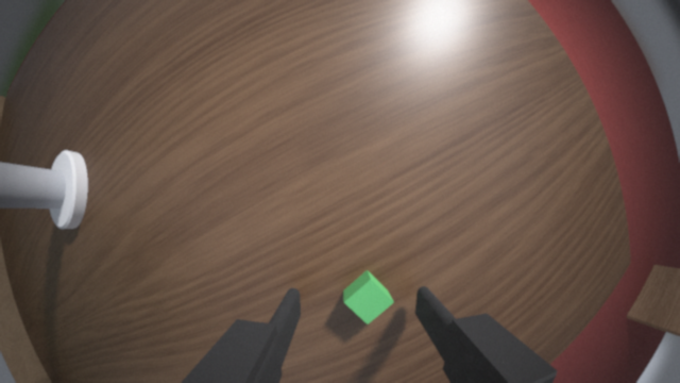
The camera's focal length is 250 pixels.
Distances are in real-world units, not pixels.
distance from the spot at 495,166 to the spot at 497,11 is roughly 179 millimetres
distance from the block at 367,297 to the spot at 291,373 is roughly 100 millimetres
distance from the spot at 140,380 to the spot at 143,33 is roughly 395 millimetres
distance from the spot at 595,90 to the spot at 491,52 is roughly 1889 millimetres
